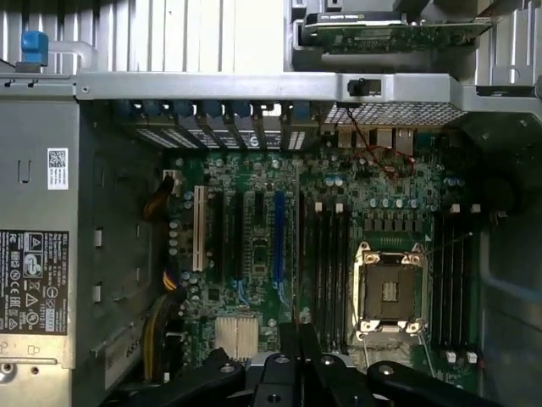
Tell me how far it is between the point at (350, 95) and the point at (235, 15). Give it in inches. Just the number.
9.5
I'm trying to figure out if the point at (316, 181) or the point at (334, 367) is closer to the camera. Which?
point at (334, 367)
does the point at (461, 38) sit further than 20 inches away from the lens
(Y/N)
N
